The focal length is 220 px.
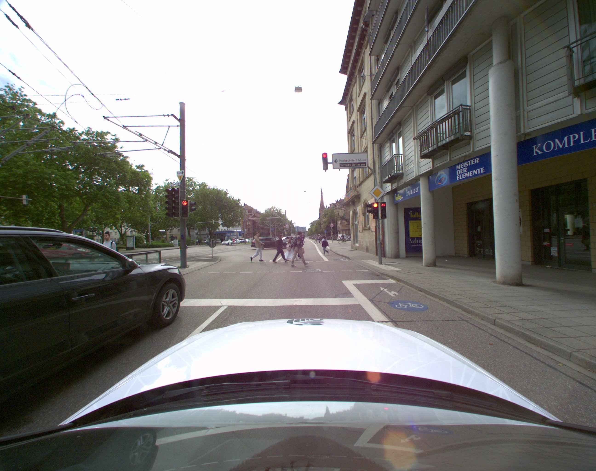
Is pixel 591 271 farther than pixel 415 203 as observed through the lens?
No

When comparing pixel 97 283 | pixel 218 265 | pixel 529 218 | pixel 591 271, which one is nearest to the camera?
pixel 97 283

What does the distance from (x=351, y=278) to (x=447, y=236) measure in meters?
9.17

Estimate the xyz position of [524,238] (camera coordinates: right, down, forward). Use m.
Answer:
(9.04, 0.16, 9.06)

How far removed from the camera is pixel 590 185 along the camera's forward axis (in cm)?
692

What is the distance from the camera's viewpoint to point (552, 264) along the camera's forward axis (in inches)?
332

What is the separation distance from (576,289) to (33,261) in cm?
930

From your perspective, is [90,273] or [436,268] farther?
[436,268]

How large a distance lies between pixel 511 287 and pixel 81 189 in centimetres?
3946

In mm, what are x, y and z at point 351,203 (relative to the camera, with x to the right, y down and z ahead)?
(4659, -2831, 21011)

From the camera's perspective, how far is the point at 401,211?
13384 mm

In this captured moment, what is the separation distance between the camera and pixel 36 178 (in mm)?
23888

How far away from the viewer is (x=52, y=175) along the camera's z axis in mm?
24647

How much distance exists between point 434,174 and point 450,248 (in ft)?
20.9

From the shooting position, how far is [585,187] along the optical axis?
7.00 metres

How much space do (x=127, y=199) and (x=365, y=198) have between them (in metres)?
36.0

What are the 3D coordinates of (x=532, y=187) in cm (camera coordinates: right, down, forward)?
(896, -178, 867)

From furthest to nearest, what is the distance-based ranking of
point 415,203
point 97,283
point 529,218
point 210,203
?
point 210,203
point 415,203
point 529,218
point 97,283

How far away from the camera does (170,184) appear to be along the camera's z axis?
1046 centimetres

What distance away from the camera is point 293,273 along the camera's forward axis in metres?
9.03

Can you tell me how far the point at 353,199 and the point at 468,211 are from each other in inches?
364

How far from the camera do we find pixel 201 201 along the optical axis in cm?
6790

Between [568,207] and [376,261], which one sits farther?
[376,261]
